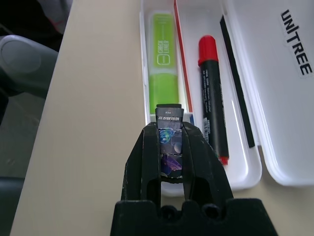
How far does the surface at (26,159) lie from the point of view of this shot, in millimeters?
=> The camera is 769mm from the surface at (26,159).
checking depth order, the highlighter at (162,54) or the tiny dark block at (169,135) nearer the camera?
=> the tiny dark block
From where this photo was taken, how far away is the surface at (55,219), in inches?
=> It's roughly 5.3in from the lens.
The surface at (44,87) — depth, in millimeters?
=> Looks like 339mm.
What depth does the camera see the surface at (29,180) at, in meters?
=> Its depth is about 0.143m.
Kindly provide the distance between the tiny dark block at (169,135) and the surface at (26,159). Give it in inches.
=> That's roughly 33.5in.
